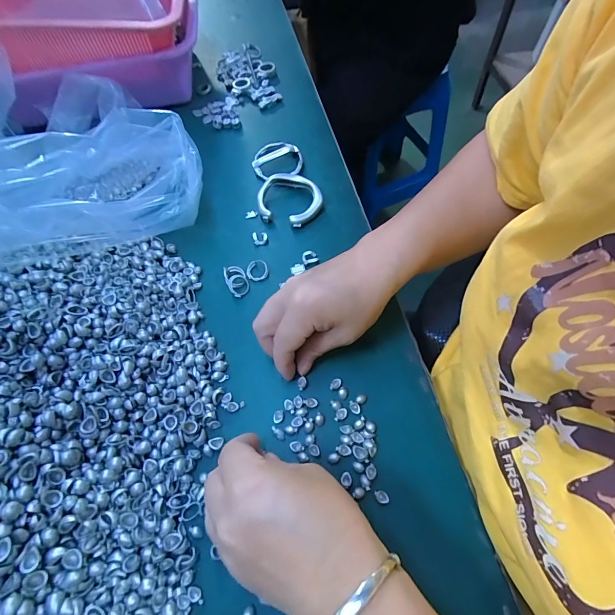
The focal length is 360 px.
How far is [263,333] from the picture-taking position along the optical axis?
0.280 meters

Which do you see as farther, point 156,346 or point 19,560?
point 156,346

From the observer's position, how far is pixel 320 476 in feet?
0.660

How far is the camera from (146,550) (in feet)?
0.780

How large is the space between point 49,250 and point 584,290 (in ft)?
1.325

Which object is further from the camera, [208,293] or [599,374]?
[208,293]

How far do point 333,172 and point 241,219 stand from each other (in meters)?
0.120

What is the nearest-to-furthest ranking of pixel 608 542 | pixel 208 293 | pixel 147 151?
pixel 608 542, pixel 208 293, pixel 147 151

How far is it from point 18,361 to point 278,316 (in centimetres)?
20.6

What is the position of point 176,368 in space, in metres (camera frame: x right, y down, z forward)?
(-0.111, 0.052, 0.300)

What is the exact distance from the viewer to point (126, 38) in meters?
0.413

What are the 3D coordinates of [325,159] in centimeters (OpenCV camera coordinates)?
(2.2, -17.7, 42.3)

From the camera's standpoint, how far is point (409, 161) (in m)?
1.398

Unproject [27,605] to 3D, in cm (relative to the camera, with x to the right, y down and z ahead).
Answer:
(-15.8, 16.8, 20.0)

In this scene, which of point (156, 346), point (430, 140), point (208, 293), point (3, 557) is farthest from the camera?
point (430, 140)

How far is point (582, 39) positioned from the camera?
0.549ft

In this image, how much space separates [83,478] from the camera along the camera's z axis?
25.0 cm

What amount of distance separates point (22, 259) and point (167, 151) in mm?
179

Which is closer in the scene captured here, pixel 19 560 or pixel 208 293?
pixel 19 560

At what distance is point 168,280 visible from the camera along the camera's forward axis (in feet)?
1.156

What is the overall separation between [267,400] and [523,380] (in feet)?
0.616

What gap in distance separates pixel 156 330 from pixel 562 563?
30.2cm

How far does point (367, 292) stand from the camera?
260mm
